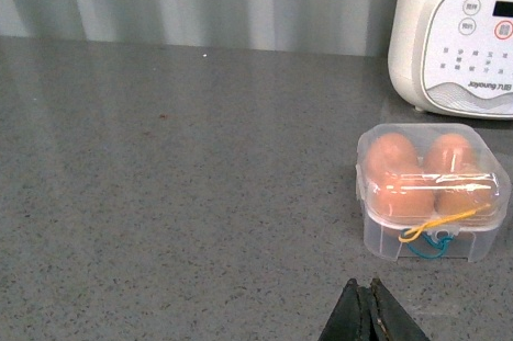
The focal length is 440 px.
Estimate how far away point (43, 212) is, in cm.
34.3
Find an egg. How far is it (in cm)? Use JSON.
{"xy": [452, 152], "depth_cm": 32.9}
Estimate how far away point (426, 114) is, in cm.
53.5
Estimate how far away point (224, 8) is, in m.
0.71
